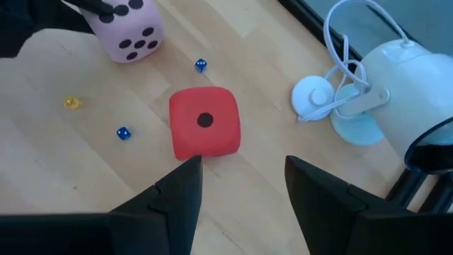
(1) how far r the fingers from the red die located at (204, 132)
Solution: Roughly 151 mm
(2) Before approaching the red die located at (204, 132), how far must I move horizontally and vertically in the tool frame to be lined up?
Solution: 33 mm to the left, then 41 mm down
